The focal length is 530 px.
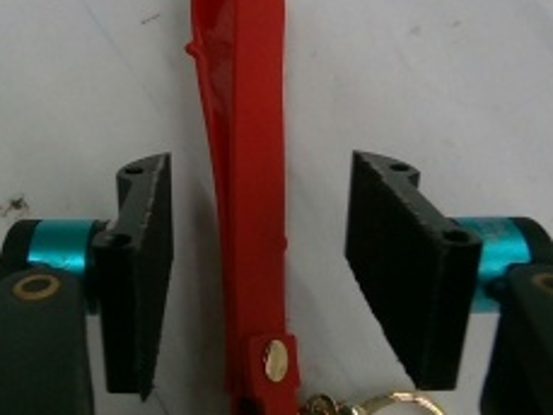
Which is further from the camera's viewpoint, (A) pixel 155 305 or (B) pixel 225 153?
(B) pixel 225 153

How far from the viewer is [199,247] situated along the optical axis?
114mm

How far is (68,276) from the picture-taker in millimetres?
62

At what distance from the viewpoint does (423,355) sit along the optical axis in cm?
7.6

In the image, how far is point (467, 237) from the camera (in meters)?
0.072

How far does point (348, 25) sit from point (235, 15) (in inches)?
1.52

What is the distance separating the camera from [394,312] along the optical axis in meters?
0.083

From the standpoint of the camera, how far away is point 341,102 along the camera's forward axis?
0.428 feet

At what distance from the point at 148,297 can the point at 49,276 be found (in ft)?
0.047

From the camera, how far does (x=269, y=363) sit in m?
0.100

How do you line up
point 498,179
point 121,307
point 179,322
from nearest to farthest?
point 121,307
point 179,322
point 498,179

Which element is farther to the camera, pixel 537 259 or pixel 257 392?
pixel 257 392

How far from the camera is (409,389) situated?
11.6 centimetres

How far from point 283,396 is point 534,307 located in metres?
0.053

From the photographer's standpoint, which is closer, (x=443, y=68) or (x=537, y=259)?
(x=537, y=259)

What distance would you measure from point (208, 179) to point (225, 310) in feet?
0.101

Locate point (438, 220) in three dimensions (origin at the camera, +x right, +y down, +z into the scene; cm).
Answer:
(2.2, 0.2, 7.6)

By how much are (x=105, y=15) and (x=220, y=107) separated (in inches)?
1.62

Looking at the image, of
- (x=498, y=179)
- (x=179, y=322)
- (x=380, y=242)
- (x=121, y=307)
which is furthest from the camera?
(x=498, y=179)

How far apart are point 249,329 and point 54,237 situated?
0.044m

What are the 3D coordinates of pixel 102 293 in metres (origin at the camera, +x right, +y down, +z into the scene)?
(-0.022, 0.011, 0.065)

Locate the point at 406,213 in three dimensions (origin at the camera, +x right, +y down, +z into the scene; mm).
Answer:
(18, 1, 78)

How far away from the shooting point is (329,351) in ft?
0.376
